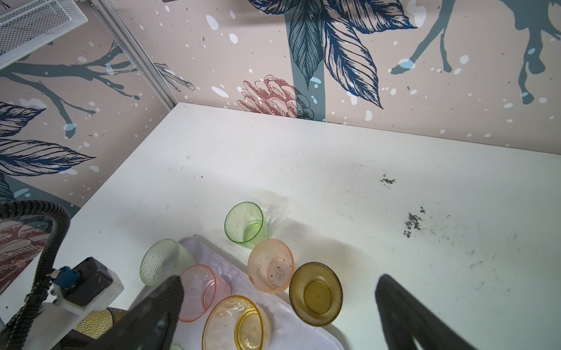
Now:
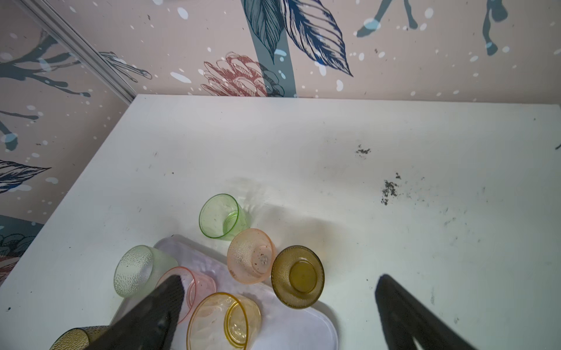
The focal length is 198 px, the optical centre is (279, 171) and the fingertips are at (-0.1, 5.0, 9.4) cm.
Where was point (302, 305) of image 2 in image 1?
[317, 324]
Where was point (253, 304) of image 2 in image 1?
[266, 315]
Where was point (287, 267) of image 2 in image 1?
[303, 283]
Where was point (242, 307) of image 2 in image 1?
[259, 314]
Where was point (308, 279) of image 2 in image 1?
[322, 300]
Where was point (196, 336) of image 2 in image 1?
[211, 335]
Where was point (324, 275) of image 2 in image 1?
[342, 297]
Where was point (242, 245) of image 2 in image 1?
[262, 254]
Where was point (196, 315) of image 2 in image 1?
[213, 314]
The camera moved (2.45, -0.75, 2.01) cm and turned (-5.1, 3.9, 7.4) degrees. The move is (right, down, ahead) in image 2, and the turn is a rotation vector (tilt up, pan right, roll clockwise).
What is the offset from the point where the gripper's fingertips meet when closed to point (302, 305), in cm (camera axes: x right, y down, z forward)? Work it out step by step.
Same point in image 1: (317, 324)
Lens distortion: small
With the camera's turn undone = (317, 324) rotated by (5.1, -3.9, -7.4) degrees = (318, 291)
Shift in x = 318 − 302 = 16 px
Pixels from centre = 318 − 279 = 39 px
Depth = (focal length × move right − pixels from centre × move ahead) ÷ shift = (198 × 2.45 − 39 × 2.01) ÷ 16 = (485.1 − 78.39) ÷ 16 = 406.71 ÷ 16 = 25.4 cm
Right of the camera ≈ 3.0 cm
Down from the camera ≈ 16.2 cm
From the fingertips = (right, down, depth) − fingertips = (3.0, 16.2, 25.4) − (-0.1, 5.0, 9.4) = (3.1, 11.2, 16.0) cm
If I closed now, would that point be between the fingertips? no
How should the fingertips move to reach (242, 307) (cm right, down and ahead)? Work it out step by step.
Same point in image 1: (259, 314)
Lens distortion: small
With the camera's turn undone = (259, 314) rotated by (5.1, -3.9, -7.4) degrees = (263, 292)
Shift in x = 263 − 242 = 21 px
Pixels from centre = 263 − 279 = -16 px
Depth = (focal length × move right − pixels from centre × move ahead) ÷ shift = (198 × 2.45 − (-16) × 2.01) ÷ 21 = (485.1 − (-32.16)) ÷ 21 = 517.26 ÷ 21 = 24.6 cm
Right of the camera ≈ -4.6 cm
Down from the camera ≈ 15.9 cm
From the fingertips = (right, down, depth) − fingertips = (-4.6, 15.9, 24.6) − (-0.1, 5.0, 9.4) = (-4.5, 10.9, 15.2) cm
If I closed now, would that point be between the fingertips? no
